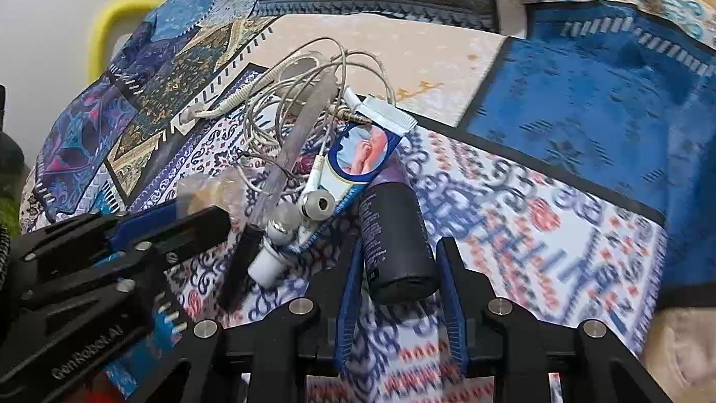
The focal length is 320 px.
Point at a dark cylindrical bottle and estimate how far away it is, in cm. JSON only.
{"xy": [400, 265], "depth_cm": 9.9}
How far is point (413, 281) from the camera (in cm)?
9.9
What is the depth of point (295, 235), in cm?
12.8
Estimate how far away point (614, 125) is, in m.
0.15
